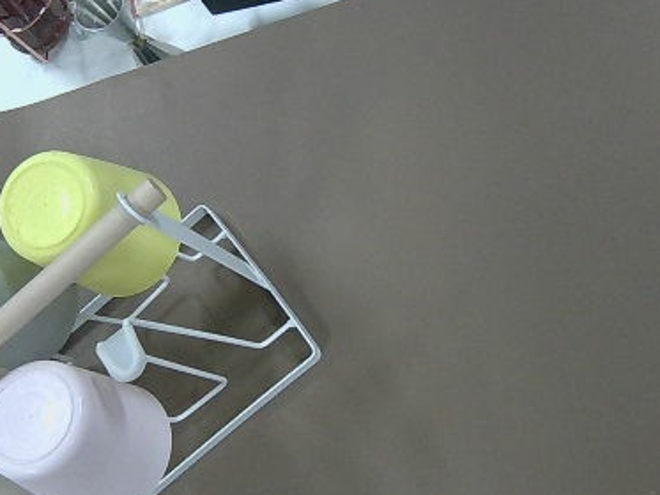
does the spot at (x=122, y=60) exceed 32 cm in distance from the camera Yes
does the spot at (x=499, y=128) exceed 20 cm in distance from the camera Yes
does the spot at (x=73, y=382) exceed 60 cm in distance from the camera No
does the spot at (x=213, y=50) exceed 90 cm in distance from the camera No
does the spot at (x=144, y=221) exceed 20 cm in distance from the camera Yes
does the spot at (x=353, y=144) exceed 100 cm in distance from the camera No
